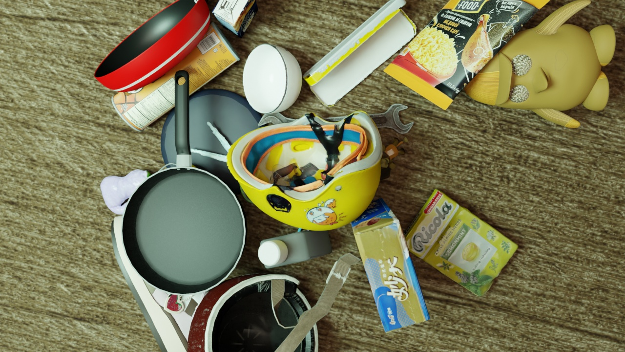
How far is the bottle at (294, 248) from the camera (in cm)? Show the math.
Edge pixels: (258, 257), (329, 237)
Physical span parallel to the image plane ≈ 12.0 cm
Span in the image = √((329 - 258)² + (257 - 237)²) = 74 px
Focal length ≈ 450 px
Distance from the camera = focal length · physical span / span in the image = 450 · 12.0 / 74 = 73.0 cm
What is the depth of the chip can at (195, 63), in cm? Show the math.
Edge pixels: (121, 118), (228, 41)
Physical span parallel to the image plane ≈ 22.6 cm
Span in the image = √((228 - 121)² + (118 - 41)²) = 132 px
Distance from the camera = focal length · physical span / span in the image = 450 · 22.6 / 132 = 77.0 cm
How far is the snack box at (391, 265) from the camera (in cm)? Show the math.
Edge pixels: (369, 204), (407, 325)
Physical span parallel to the image plane ≈ 20.5 cm
Span in the image = √((407 - 369)² + (325 - 204)²) = 127 px
Distance from the camera = focal length · physical span / span in the image = 450 · 20.5 / 127 = 72.6 cm
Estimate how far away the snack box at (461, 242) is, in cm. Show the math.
Edge pixels: (416, 215), (499, 272)
Physical span parallel to the image plane ≈ 17.9 cm
Span in the image = √((499 - 416)² + (272 - 215)²) = 101 px
Distance from the camera = focal length · physical span / span in the image = 450 · 17.9 / 101 = 79.8 cm
